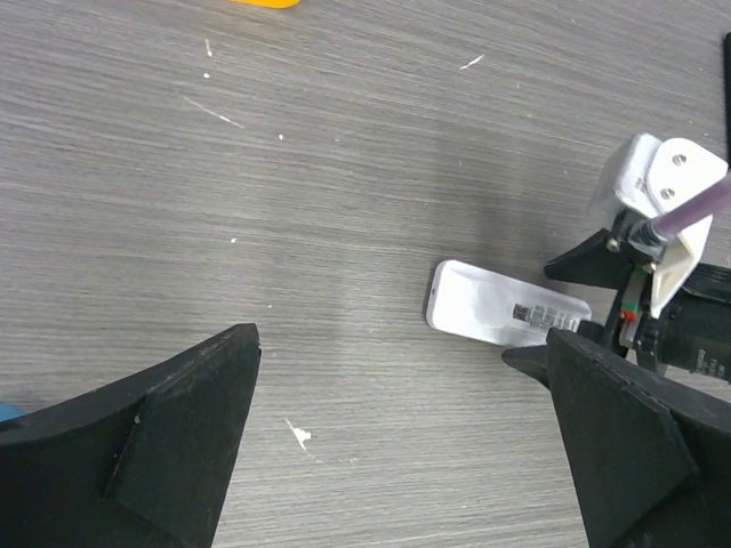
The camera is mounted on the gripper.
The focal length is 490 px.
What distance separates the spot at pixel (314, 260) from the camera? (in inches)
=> Its depth is about 12.7 inches.
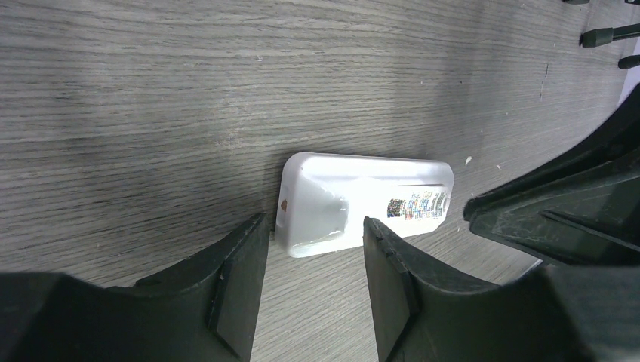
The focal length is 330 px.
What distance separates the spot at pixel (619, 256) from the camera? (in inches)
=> Its depth is about 6.5 inches.
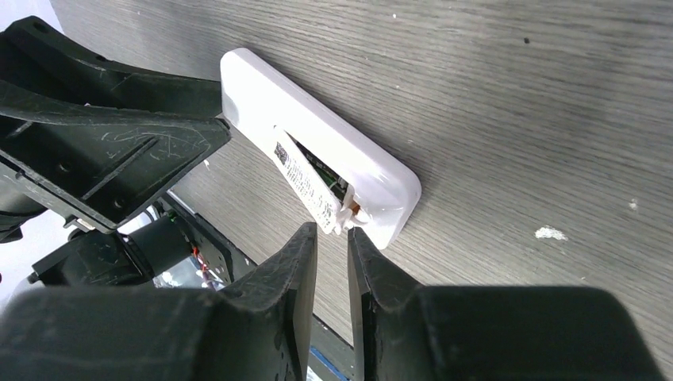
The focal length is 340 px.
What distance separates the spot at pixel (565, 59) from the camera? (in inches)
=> Its depth is about 3.8 inches.
